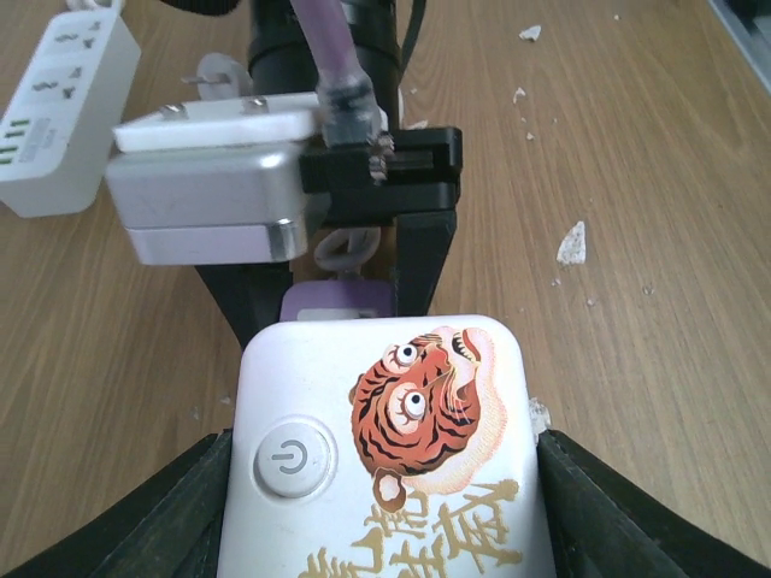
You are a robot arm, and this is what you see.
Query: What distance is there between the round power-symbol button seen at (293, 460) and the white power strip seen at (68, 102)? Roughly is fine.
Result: approx. 0.30 m
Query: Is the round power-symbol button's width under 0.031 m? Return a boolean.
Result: true
